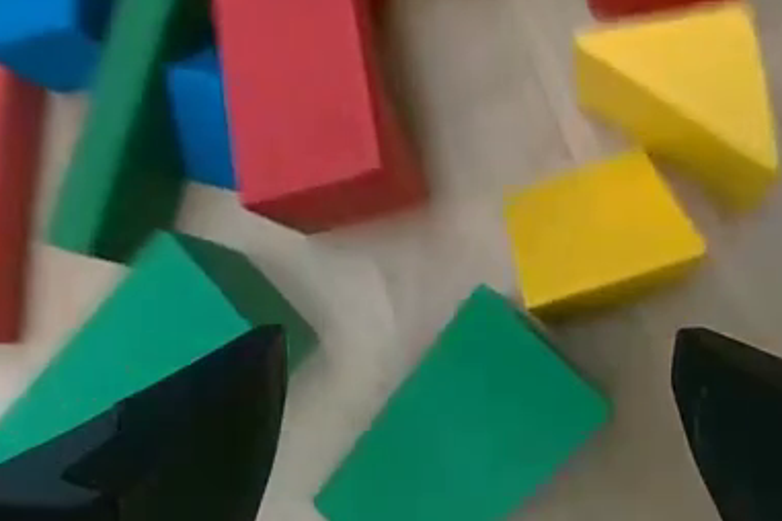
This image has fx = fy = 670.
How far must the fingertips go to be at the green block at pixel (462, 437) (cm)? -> approx. 1.6 centimetres
